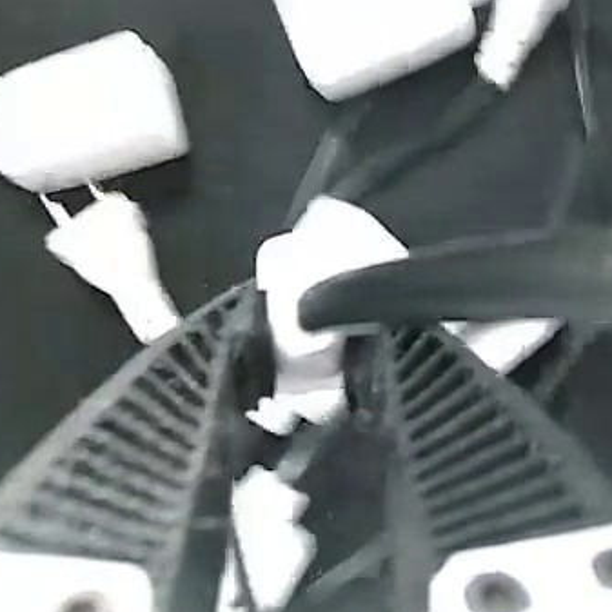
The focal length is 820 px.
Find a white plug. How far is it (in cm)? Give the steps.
Pixel: (102, 244)
Edge pixels: (89, 282), (146, 224)
Apparent span = sqrt((146 - 89)^2 + (282 - 224)^2) = 81 px
Physical span: about 2.2 cm
Depth = focal length * physical span / apparent span = 820 * 2.2 / 81 = 22.3 cm
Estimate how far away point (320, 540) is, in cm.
20.6
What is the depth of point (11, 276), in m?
0.231
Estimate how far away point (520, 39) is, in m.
0.245
